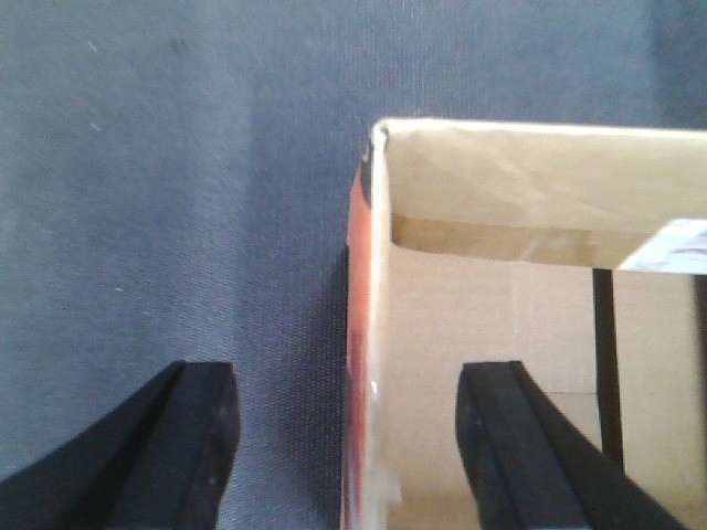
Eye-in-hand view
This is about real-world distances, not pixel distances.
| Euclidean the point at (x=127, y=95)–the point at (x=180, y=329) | 12.4 cm |
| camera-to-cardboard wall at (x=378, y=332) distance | 12.2 cm |
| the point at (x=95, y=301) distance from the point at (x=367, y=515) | 19.6 cm |
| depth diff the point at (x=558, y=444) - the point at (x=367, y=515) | -3.7 cm |
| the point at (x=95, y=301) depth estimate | 26.7 cm |
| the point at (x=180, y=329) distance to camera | 26.0 cm |
